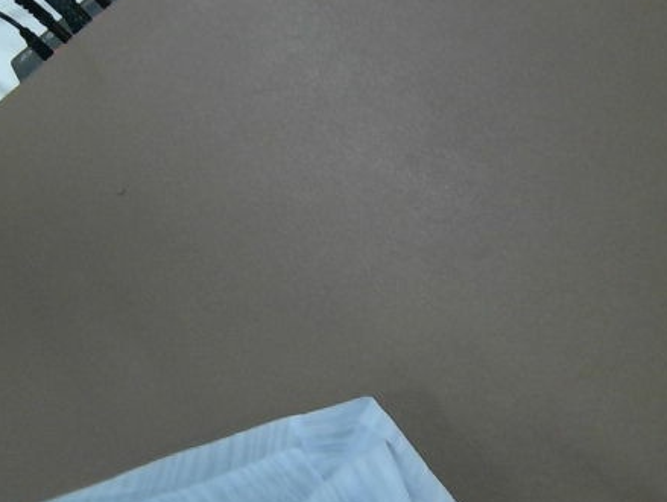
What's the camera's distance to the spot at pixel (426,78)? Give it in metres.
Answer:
0.271
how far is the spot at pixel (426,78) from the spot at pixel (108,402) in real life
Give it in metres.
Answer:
0.170
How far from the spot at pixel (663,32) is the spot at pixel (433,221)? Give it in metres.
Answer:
0.108
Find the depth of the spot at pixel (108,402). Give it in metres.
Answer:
0.257
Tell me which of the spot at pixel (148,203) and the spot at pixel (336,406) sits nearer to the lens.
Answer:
spot at pixel (336,406)
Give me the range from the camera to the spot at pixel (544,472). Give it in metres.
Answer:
0.218
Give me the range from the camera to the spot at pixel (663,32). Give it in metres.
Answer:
0.256
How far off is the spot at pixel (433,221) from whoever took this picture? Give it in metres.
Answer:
0.252
